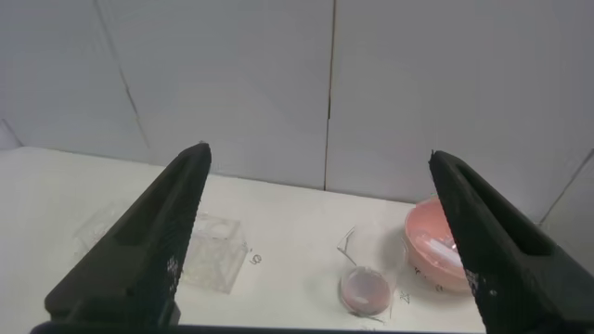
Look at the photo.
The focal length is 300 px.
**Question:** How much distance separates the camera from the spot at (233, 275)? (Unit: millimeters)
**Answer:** Estimated at 465 millimeters.

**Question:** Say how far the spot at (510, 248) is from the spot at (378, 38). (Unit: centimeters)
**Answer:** Looks like 41.6 centimeters.

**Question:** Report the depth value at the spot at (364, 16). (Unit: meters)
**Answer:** I'd estimate 0.418 meters.

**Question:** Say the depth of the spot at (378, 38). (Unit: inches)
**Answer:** I'd estimate 17.0 inches.

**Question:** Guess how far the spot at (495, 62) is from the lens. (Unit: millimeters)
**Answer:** It's 414 millimeters away.

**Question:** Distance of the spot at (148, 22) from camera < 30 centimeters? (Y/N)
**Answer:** N

